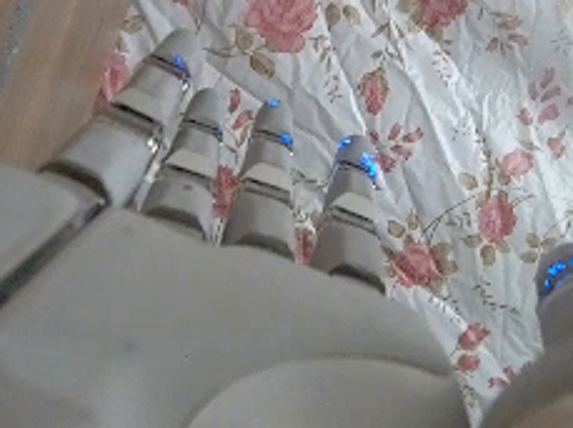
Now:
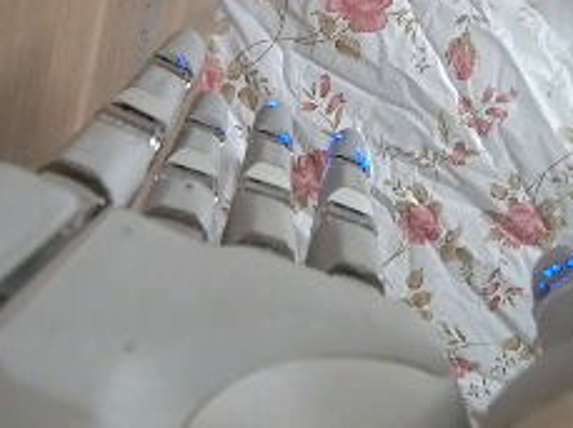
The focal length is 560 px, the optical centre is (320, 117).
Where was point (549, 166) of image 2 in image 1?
[446, 209]
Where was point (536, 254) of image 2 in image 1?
[426, 295]
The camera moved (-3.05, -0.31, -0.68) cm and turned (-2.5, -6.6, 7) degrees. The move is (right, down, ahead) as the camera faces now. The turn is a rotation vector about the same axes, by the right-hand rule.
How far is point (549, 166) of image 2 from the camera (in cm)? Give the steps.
In image 1: (446, 209)
Lens distortion: small, but non-square pixels can throw off triangulation
Depth by eye ≈ 61.8 cm
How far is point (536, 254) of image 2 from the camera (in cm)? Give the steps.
In image 1: (426, 295)
Lens distortion: small, but non-square pixels can throw off triangulation
Depth by eye ≈ 63.7 cm
